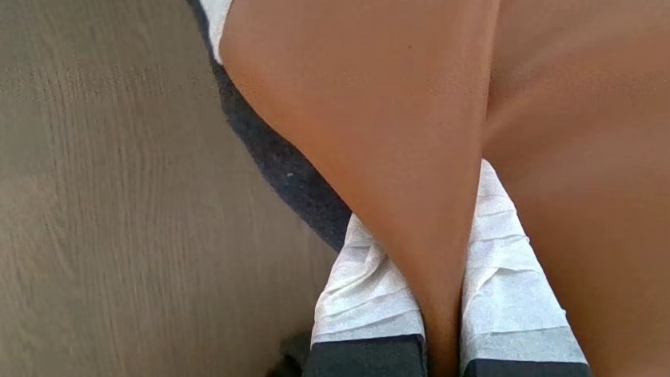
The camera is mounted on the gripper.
The spot at pixel column 119, row 354 appears at a camera distance of 64 cm.
The vector from the spot at pixel column 211, row 268 to the spot at pixel column 195, row 374 has a length of 14 cm.
When the spot at pixel column 211, row 268 and the spot at pixel column 668, row 47 are compared by camera distance, the farther is the spot at pixel column 211, row 268.
Measured from the camera, the spot at pixel column 607, row 62 is 15 cm away.
